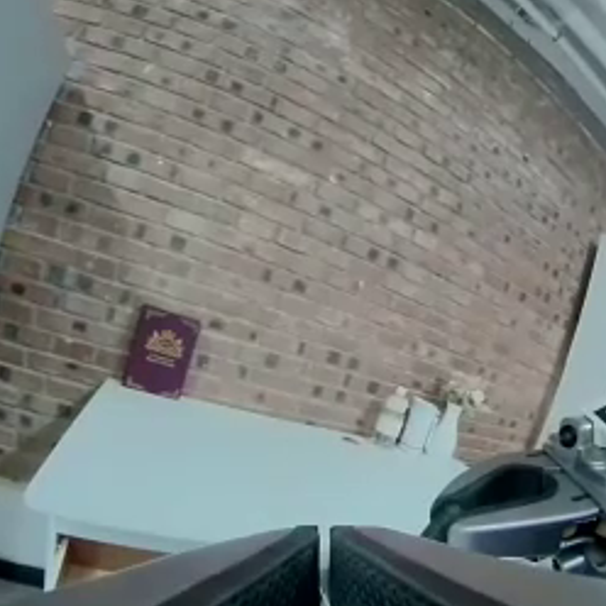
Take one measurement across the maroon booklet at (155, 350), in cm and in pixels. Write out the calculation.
Physical span: about 16.4 cm
Edges: (130, 343), (191, 362)
Span in the image = sqrt((191 - 130)^2 + (362 - 343)^2) = 64 px
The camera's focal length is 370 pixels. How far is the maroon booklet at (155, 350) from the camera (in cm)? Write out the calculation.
Distance = focal length * physical span / span in the image = 370 * 16.4 / 64 = 94.8 cm
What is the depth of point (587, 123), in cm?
141.4
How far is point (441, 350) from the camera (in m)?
1.30
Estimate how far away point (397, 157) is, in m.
1.09
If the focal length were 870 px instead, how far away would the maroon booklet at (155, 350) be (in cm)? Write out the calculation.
Distance = focal length * physical span / span in the image = 870 * 16.4 / 64 = 222.9 cm
